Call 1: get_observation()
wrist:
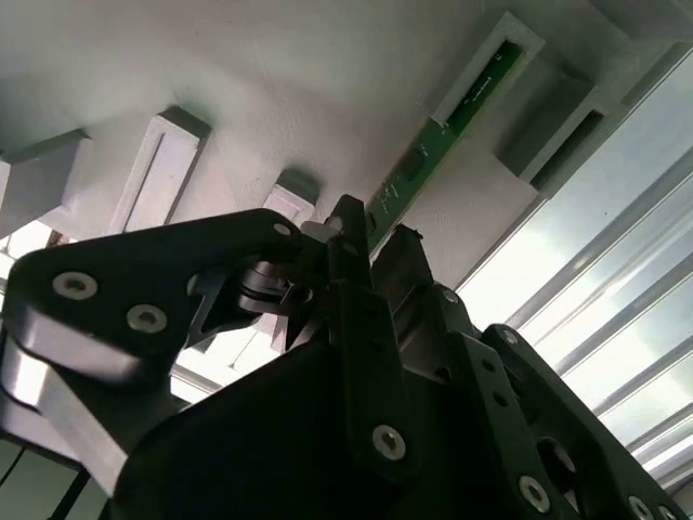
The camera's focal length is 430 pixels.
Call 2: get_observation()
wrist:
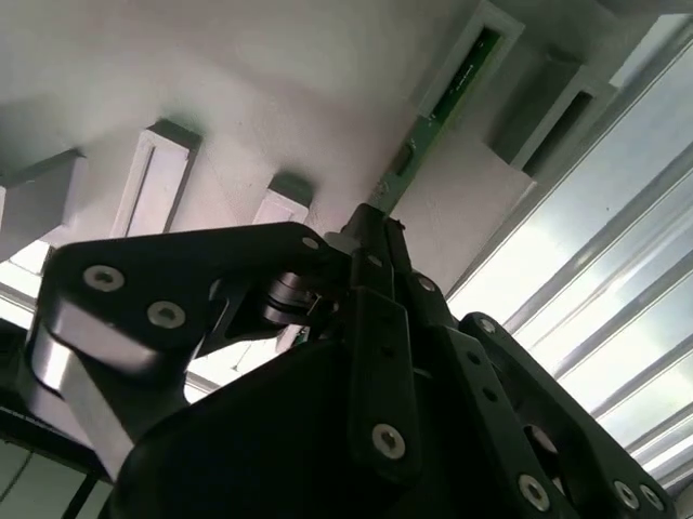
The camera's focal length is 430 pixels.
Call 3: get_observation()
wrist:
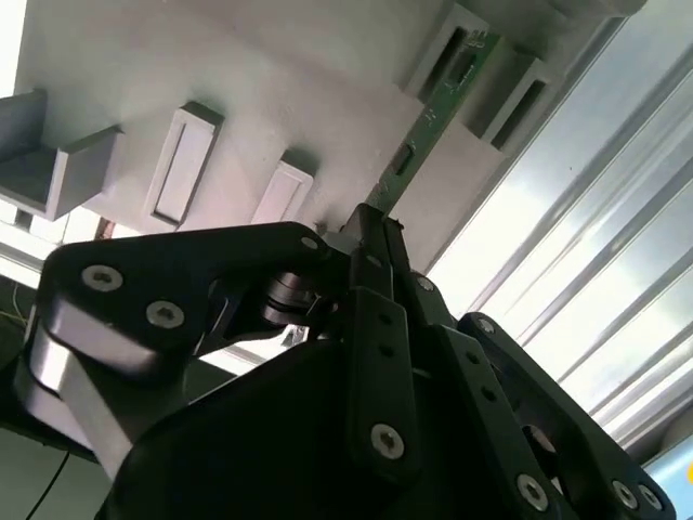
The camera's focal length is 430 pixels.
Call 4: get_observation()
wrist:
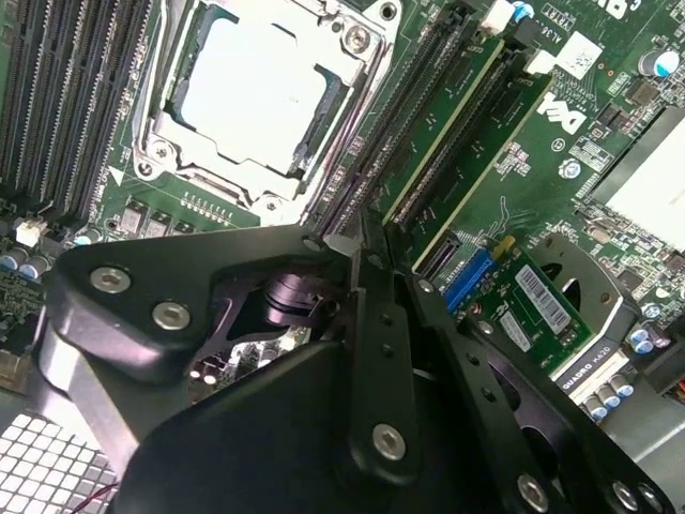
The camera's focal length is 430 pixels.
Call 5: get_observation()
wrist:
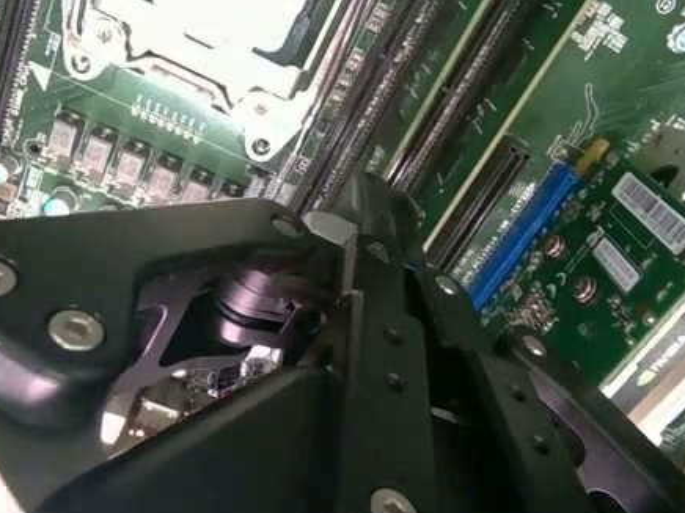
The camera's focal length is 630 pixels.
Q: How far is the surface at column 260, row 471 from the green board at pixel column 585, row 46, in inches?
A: Straight-line distance, the surface at column 260, row 471 to the green board at pixel column 585, row 46: 6.1 inches.
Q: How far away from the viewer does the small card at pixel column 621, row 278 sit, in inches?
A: The small card at pixel column 621, row 278 is at a depth of 5.9 inches.
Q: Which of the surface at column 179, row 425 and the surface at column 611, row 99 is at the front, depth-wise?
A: Measured from the camera, the closer of the surface at column 179, row 425 and the surface at column 611, row 99 is the surface at column 179, row 425.
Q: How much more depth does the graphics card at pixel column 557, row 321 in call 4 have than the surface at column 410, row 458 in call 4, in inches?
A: The offset in depth of the graphics card at pixel column 557, row 321 in call 4 relative to the surface at column 410, row 458 in call 4 is 2.7 inches.
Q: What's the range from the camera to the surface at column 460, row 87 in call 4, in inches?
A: The distance from the camera to the surface at column 460, row 87 in call 4 is 5.6 inches.
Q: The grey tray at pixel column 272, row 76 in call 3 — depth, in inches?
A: The image puts the grey tray at pixel column 272, row 76 in call 3 at a depth of 7.1 inches.
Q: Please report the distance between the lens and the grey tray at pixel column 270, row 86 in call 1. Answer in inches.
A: The distance from the camera to the grey tray at pixel column 270, row 86 in call 1 is 6.0 inches.
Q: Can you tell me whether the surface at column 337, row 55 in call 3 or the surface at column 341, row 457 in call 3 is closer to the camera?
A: Of the surface at column 337, row 55 in call 3 and the surface at column 341, row 457 in call 3, the one in front from the camera's view is the surface at column 341, row 457 in call 3.
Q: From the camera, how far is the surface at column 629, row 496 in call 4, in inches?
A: The image puts the surface at column 629, row 496 in call 4 at a depth of 3.1 inches.
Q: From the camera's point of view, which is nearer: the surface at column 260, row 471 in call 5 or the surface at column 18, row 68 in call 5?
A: From the camera's viewpoint, the closer of the surface at column 260, row 471 in call 5 and the surface at column 18, row 68 in call 5 is the surface at column 260, row 471 in call 5.
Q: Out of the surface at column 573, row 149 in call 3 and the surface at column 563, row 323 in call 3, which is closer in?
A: Between the surface at column 573, row 149 in call 3 and the surface at column 563, row 323 in call 3, the one closer to the camera is the surface at column 573, row 149 in call 3.
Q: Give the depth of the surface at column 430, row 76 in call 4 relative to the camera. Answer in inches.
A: The estimated depth of the surface at column 430, row 76 in call 4 from the camera is 5.9 inches.
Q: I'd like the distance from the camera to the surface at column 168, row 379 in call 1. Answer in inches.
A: The depth of the surface at column 168, row 379 in call 1 is 2.8 inches.
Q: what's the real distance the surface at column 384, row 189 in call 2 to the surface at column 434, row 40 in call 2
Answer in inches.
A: Straight-line distance, the surface at column 384, row 189 in call 2 to the surface at column 434, row 40 in call 2: 2.1 inches.
